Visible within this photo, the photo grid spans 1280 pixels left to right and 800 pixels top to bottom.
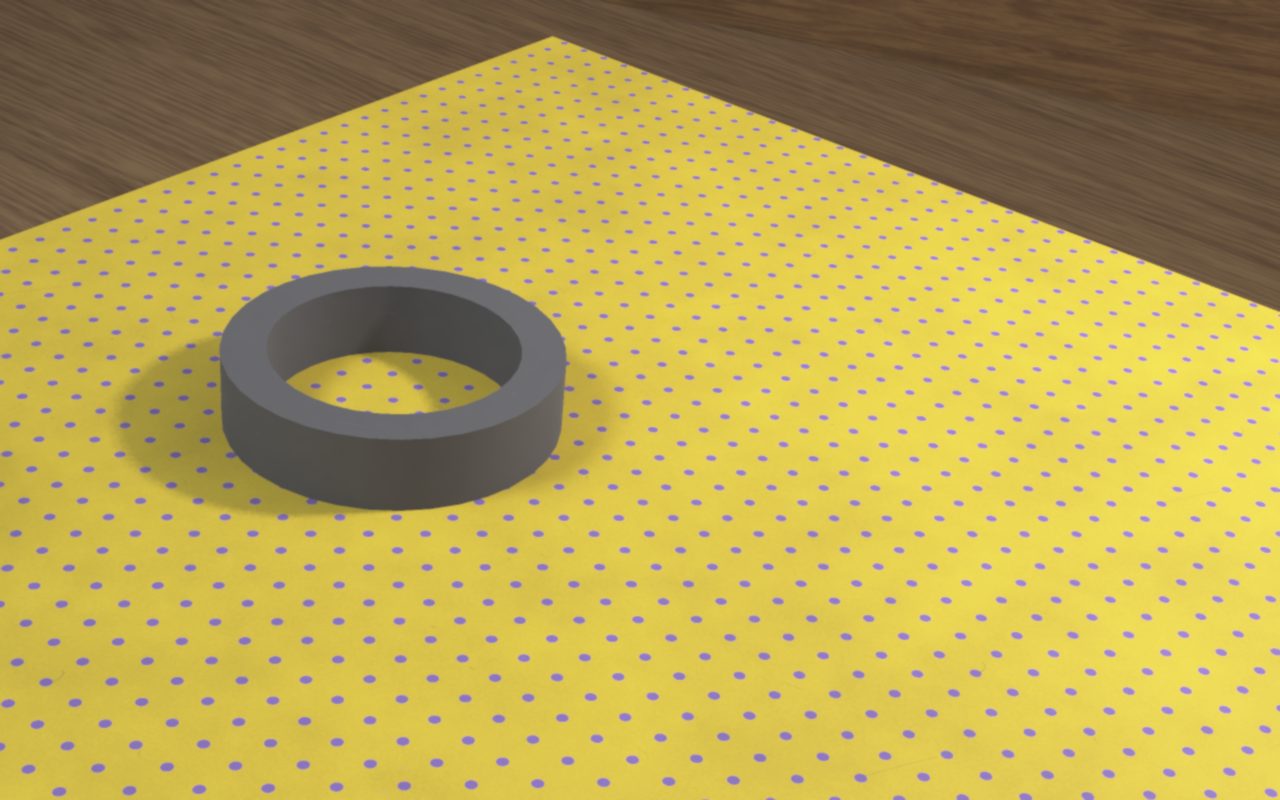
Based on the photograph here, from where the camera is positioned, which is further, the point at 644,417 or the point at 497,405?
the point at 644,417

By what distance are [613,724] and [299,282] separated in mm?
202

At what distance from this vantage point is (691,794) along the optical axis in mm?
486

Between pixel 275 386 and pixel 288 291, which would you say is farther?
pixel 288 291

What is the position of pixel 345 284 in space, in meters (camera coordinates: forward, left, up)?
(0.637, 0.092, 0.036)

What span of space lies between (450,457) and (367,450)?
0.077 feet

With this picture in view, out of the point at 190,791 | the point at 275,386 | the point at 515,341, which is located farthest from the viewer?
the point at 515,341

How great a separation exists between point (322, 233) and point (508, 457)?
170 millimetres

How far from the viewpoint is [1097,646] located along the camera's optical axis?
550mm

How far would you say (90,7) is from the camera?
3013mm

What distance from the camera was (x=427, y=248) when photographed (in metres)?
0.715

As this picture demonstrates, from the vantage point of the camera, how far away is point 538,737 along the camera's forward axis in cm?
49.9

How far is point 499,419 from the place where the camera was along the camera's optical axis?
1.894 ft

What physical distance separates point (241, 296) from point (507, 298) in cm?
9.7

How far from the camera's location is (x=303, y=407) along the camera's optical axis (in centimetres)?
57.4

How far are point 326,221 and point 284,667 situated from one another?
251 millimetres

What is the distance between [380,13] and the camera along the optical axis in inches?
121.71

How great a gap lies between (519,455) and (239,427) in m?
0.081

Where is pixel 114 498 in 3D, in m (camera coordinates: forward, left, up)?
(0.570, 0.147, -0.028)

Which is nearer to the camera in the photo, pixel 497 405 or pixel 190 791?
pixel 190 791

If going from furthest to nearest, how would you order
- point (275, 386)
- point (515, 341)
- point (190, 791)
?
point (515, 341)
point (275, 386)
point (190, 791)

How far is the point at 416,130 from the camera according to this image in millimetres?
800

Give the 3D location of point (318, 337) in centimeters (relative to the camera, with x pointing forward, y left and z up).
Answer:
(63.7, 10.1, 2.0)
